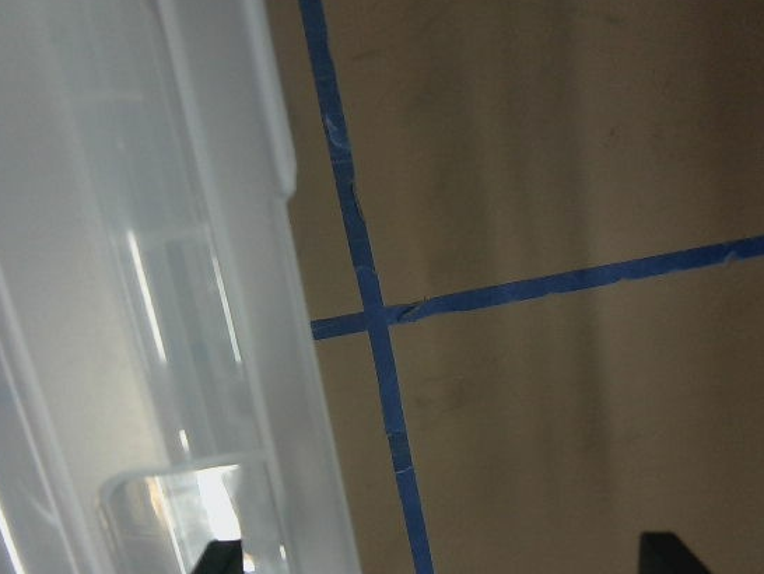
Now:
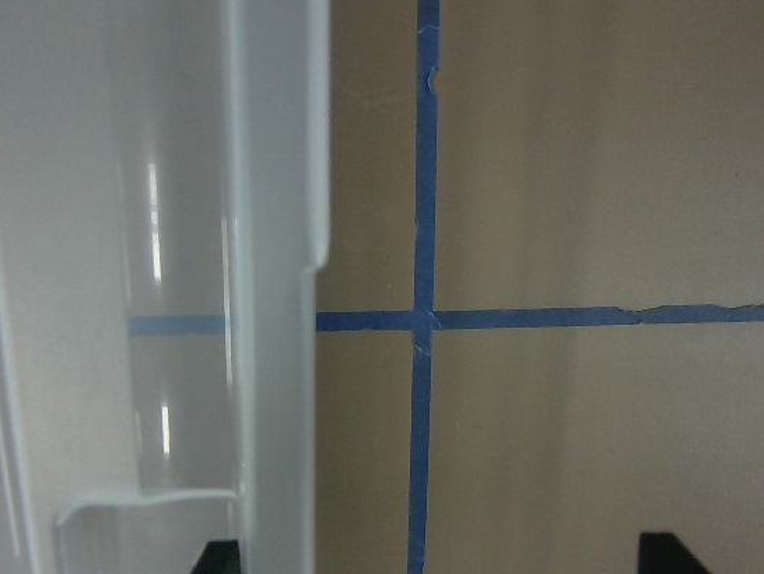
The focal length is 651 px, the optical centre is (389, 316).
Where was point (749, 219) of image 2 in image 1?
out of view
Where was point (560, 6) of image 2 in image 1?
out of view
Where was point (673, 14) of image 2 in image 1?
out of view
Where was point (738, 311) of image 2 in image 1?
out of view
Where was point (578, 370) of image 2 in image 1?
out of view
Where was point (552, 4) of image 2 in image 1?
out of view
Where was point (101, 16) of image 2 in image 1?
out of view
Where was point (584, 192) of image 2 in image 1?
out of view
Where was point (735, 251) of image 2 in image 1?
out of view
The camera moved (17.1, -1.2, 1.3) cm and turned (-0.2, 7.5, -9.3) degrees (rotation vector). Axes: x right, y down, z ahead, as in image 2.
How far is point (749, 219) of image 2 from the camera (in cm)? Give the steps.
In image 1: out of view, so can't triangulate
Estimated depth ≈ 33.3 cm
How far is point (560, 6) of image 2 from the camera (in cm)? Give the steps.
In image 1: out of view, so can't triangulate
Estimated depth ≈ 29.4 cm
